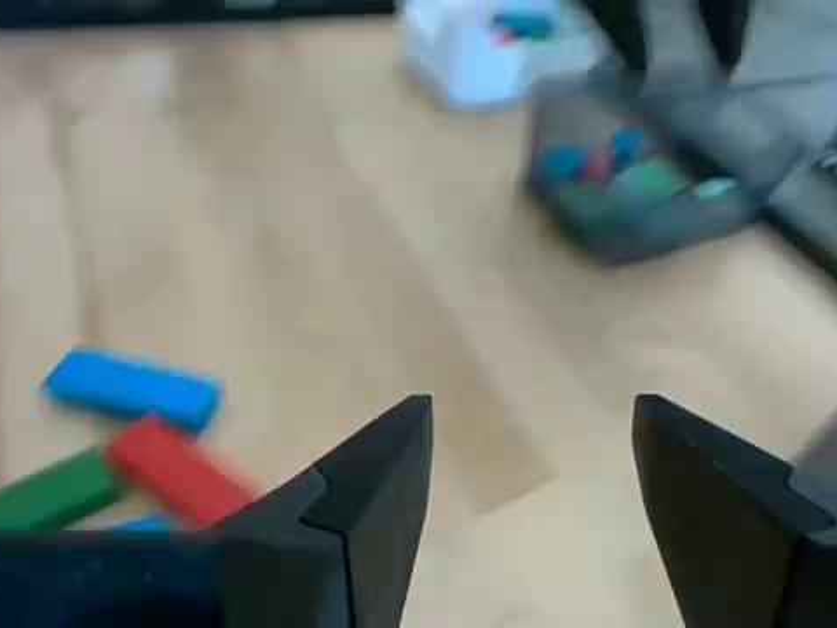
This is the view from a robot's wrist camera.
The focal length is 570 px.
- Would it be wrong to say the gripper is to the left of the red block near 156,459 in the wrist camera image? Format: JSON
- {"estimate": "yes"}
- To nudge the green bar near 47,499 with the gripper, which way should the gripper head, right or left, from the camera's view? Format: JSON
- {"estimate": "left"}
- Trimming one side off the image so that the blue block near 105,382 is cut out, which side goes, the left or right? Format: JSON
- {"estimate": "left"}
